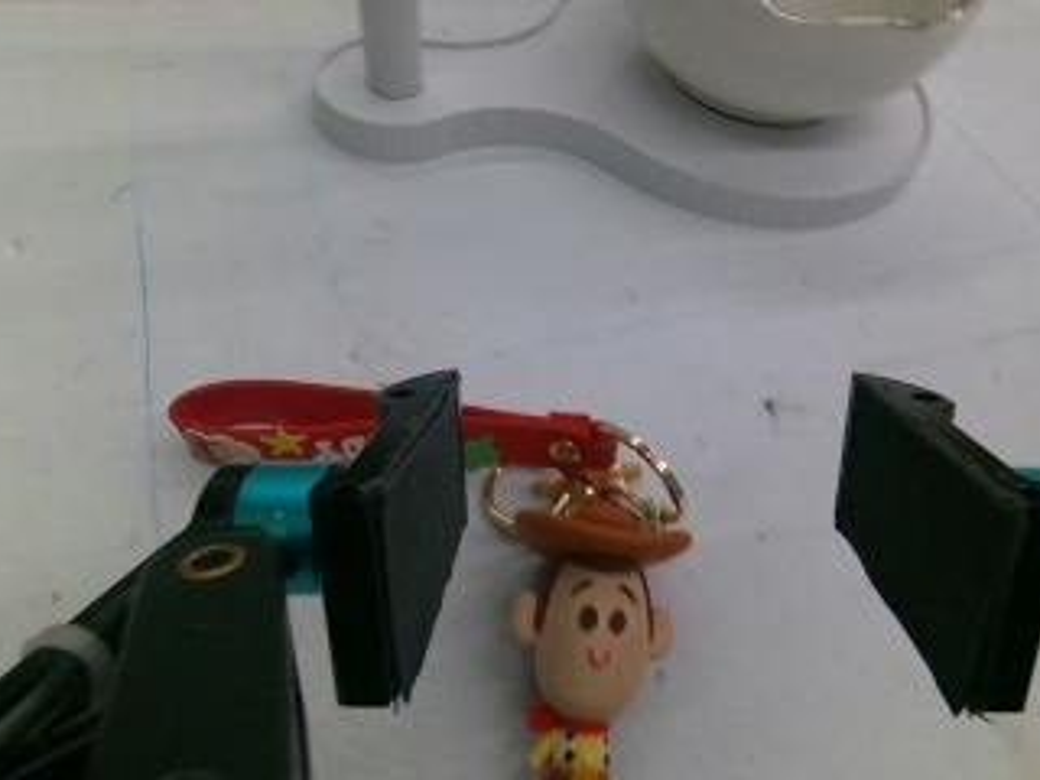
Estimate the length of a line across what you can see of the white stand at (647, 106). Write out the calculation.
True size: about 23.3 cm
Opposite edges: (331, 52), (921, 153)
Apparent size = sqrt((921 - 331)^2 + (153 - 52)^2) = 599 px
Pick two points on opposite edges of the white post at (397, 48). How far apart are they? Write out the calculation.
True size: about 1.8 cm
Opposite edges: (366, 51), (418, 47)
Apparent size = sqrt((418 - 366)^2 + (51 - 47)^2) = 52 px
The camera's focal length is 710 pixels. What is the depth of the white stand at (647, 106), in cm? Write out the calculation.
Distance = focal length * true size / apparent size = 710 * 23.3 / 599 = 27.6 cm
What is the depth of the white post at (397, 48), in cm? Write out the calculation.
Distance = focal length * true size / apparent size = 710 * 1.8 / 52 = 24.6 cm
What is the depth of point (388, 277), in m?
0.223
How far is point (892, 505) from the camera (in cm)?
9.1
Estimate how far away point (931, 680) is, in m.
0.176
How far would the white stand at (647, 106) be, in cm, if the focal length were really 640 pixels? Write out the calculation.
Distance = focal length * true size / apparent size = 640 * 23.3 / 599 = 24.9 cm
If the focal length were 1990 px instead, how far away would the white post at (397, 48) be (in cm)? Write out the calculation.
Distance = focal length * true size / apparent size = 1990 * 1.8 / 52 = 68.9 cm
